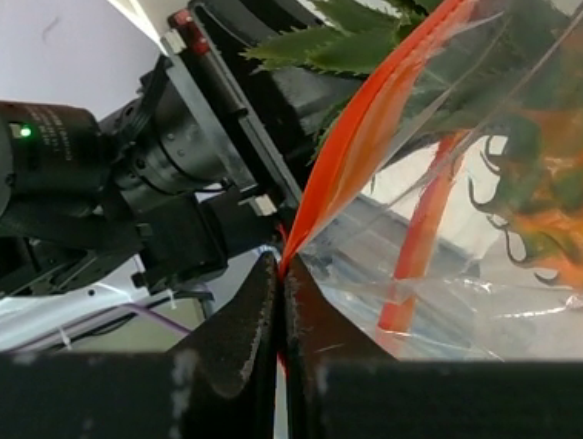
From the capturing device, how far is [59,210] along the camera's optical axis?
0.304m

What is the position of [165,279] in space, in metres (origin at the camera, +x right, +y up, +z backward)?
(-0.106, -0.048, -0.511)

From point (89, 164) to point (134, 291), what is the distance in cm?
23.2

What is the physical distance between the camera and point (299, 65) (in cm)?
26.5

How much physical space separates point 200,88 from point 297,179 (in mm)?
58

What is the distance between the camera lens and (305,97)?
0.883ft

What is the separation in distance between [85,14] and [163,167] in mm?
514

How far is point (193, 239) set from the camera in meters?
0.522

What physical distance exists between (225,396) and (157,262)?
0.479 m

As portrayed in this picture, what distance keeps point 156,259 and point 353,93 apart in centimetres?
29.6

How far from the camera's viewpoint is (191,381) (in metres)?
0.041

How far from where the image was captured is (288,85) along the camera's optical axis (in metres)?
0.268

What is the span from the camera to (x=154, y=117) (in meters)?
0.296

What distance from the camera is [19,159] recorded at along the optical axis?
275 mm

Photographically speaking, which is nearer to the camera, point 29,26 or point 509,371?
point 509,371

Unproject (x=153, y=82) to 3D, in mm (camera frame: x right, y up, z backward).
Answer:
(-66, 65, -283)

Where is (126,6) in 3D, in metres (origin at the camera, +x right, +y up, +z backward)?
(-0.074, 0.094, -0.264)

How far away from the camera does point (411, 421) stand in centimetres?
3.6

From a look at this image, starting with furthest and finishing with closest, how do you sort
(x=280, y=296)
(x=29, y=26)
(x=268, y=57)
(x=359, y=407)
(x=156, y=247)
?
(x=29, y=26), (x=156, y=247), (x=268, y=57), (x=280, y=296), (x=359, y=407)

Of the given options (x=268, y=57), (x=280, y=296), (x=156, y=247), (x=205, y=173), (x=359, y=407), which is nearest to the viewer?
(x=359, y=407)

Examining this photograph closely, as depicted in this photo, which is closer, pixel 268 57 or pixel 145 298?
pixel 268 57

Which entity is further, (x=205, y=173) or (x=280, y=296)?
(x=205, y=173)

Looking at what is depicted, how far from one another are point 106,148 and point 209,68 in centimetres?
7.9
